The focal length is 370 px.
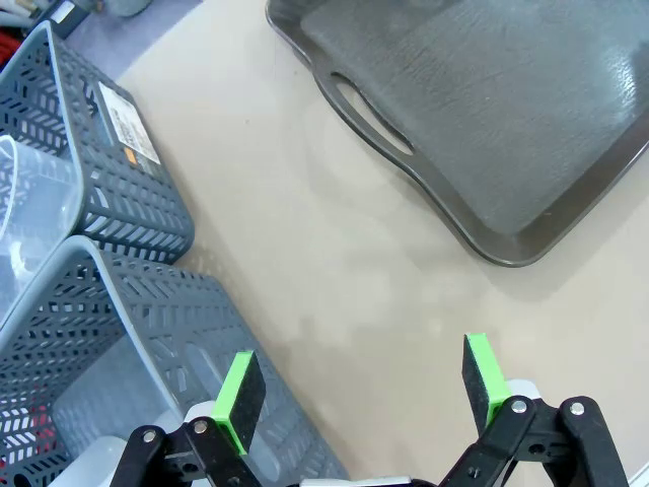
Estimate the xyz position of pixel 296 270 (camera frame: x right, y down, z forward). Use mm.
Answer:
(-22, 15, 260)

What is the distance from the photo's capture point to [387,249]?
24.7cm

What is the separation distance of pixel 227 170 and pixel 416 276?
0.541 ft

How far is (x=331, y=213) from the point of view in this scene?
258 mm

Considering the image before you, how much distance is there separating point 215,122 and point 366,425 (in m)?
0.27

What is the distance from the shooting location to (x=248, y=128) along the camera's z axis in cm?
28.0

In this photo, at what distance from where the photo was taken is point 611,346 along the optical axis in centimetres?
20.1

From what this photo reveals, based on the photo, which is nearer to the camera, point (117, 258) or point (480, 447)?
point (480, 447)

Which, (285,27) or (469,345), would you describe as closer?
(469,345)

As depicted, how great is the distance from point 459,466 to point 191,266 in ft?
0.83

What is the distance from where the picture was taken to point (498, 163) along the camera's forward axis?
229mm

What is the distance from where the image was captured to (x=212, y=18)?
0.999 feet

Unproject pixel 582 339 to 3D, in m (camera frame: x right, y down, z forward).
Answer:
(0.178, 0.063, 0.208)

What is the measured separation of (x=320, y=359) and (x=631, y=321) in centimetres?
23.3

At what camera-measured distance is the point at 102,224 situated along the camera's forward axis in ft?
0.57

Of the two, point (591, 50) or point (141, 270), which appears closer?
point (141, 270)

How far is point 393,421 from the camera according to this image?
0.767 feet
